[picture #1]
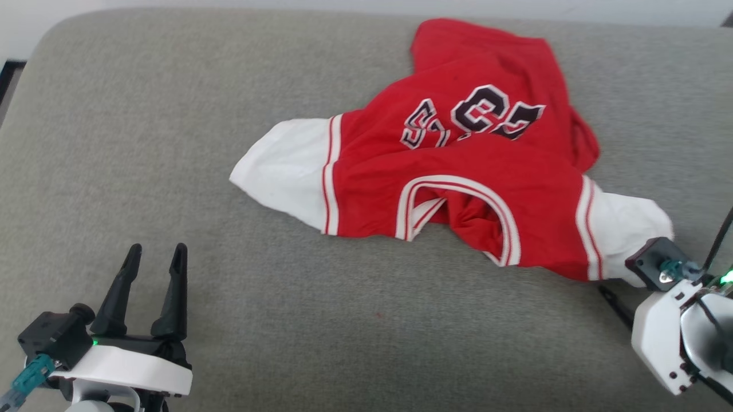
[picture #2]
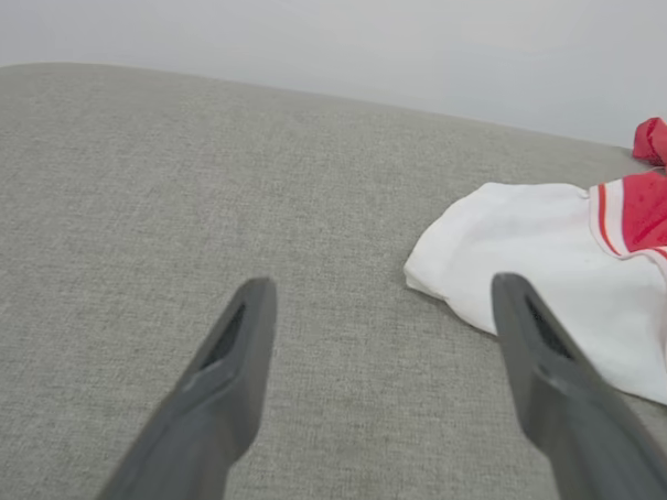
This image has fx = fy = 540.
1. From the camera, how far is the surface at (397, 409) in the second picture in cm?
That's 21 centimeters.
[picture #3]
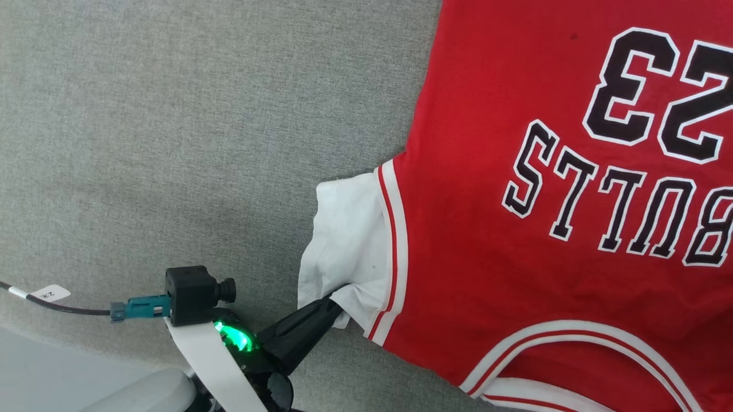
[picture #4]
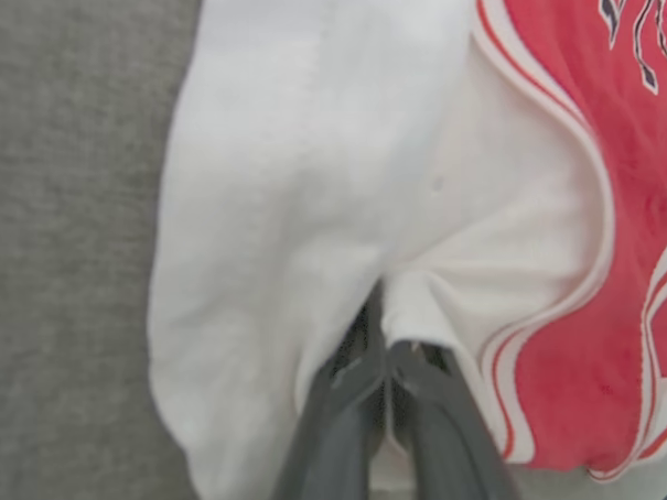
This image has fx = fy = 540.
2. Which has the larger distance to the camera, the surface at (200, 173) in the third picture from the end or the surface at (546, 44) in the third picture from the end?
The surface at (546, 44) in the third picture from the end is the farther one.
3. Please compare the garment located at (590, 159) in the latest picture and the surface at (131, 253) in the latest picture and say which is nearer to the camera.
The surface at (131, 253) in the latest picture.
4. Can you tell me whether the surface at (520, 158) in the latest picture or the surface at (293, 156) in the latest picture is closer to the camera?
Closer: the surface at (293, 156) in the latest picture
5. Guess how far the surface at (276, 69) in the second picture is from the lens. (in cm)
About 53 centimeters.
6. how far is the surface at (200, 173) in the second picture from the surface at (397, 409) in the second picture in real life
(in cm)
Estimated: 18 centimeters.
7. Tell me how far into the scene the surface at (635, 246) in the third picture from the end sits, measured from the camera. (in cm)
Maybe 27 centimeters.
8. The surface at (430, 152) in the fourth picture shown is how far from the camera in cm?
Looks like 10 centimeters.
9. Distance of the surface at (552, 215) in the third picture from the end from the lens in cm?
Estimated at 27 centimeters.
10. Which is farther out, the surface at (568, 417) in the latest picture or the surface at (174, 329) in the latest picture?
The surface at (568, 417) in the latest picture is the farther one.
